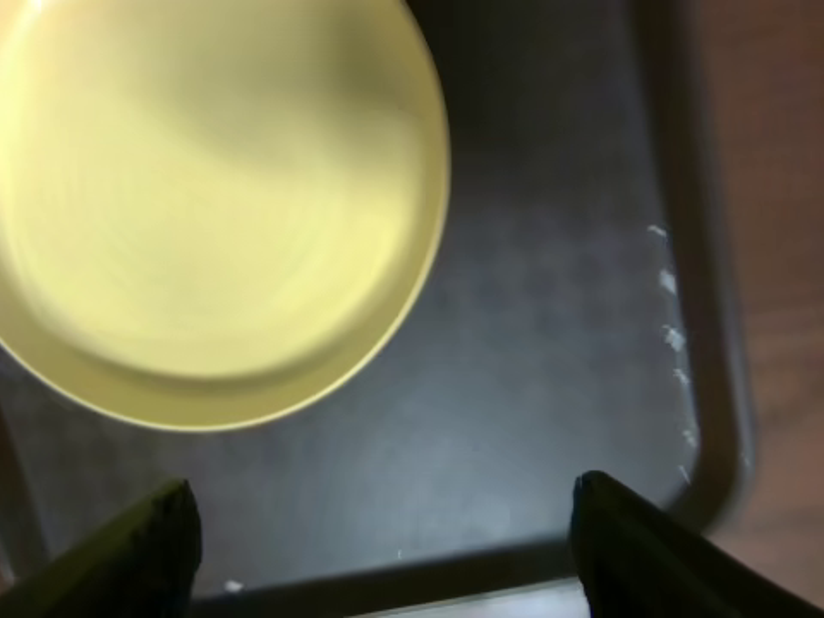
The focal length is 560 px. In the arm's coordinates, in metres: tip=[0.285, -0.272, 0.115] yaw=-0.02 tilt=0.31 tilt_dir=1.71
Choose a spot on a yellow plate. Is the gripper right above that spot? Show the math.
Yellow plate: at (182, 148)
Spot straight below the gripper: (388, 352)
Error right in the image ≈ -0.078 m
Error up in the image ≈ 0.075 m
Image right, in the arm's axes = (cos(yaw), sin(yaw)) = (cos(-0.02), sin(-0.02)) = (1.000, -0.020)
Image up, in the arm's axes = (-sin(yaw), cos(yaw)) = (0.020, 1.000)
Move = error right × image right + error up × image up = -0.078 × (1.000, -0.020) + 0.075 × (0.020, 1.000) = (-0.076, 0.077) m
New position = tip + move = (0.285, -0.272) + (-0.076, 0.077) = (0.209, -0.195) m
Length of the move = √((-0.076)² + 0.077²) = 0.108 m
Lined up (within 0.02 m)? 0.108 ≥ 0.02, so no
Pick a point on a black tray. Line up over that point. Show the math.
Black tray: at (555, 371)
Spot straight below the gripper: (388, 352)
Error right in the image ≈ 0.064 m
Error up in the image ≈ -0.007 m
Image right, in the arm's axes = (cos(yaw), sin(yaw)) = (cos(-0.02), sin(-0.02)) = (1.000, -0.020)
Image up, in the arm's axes = (-sin(yaw), cos(yaw)) = (0.020, 1.000)
Move = error right × image right + error up × image up = 0.064 × (1.000, -0.020) + (-0.007) × (0.020, 1.000) = (0.064, -0.008) m
New position = tip + move = (0.285, -0.272) + (0.064, -0.008) = (0.349, -0.280) m
Length of the move = √(0.064² + (-0.008)²) = 0.064 m
Lined up to begin with (within 0.02 m)? 0.064 ≥ 0.02, so no
